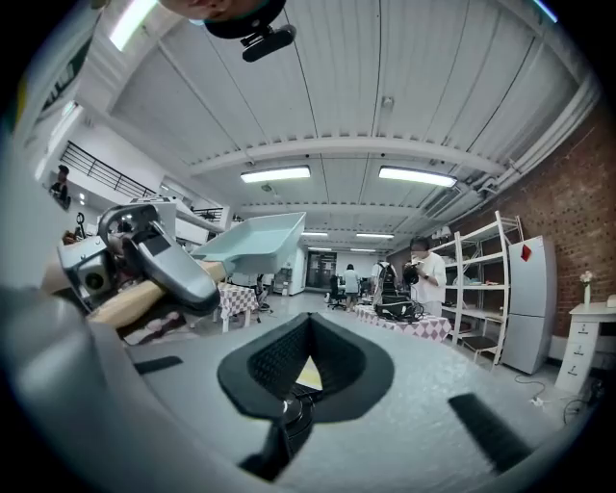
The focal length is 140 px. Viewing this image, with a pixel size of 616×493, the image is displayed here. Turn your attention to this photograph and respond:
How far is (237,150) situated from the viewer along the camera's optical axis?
200.3cm

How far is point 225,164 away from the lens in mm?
2035

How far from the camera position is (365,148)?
1.592m

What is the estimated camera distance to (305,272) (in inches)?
224.07

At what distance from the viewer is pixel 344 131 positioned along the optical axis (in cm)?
157.7

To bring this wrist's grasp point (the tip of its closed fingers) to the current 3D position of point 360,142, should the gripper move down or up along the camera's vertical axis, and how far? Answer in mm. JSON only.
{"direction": "up", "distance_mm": 1307}

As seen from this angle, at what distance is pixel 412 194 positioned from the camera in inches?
102.65

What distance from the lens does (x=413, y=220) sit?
350.6 cm

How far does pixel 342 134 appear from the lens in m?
1.627

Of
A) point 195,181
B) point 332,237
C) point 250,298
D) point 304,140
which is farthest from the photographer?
point 332,237

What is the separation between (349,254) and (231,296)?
14.751 ft

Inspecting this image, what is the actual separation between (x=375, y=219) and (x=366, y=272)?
215.8 centimetres

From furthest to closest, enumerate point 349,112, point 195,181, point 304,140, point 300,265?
point 300,265 > point 195,181 > point 304,140 > point 349,112

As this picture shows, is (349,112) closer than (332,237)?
Yes

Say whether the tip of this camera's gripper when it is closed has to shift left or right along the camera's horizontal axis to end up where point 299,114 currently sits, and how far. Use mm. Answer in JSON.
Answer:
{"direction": "left", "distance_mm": 115}

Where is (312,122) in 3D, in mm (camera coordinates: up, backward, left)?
(1485, -1512, -29)

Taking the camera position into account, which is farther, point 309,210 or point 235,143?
point 309,210

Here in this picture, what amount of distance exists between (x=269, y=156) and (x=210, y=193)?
7.491 feet

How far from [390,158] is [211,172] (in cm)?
337.7

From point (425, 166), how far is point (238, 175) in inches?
136.23

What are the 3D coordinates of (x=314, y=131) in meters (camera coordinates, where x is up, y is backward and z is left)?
(1.454, -1.642, -0.056)

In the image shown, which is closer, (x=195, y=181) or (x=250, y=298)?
(x=250, y=298)

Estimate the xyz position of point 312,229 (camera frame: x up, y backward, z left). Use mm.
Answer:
(418, -5039, -82)

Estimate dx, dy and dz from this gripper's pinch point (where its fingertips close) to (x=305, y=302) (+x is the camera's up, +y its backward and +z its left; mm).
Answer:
(-2040, -4610, 143)

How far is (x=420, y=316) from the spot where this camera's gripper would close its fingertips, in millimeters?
1365

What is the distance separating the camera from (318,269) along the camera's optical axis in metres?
5.648

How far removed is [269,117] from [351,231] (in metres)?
3.957
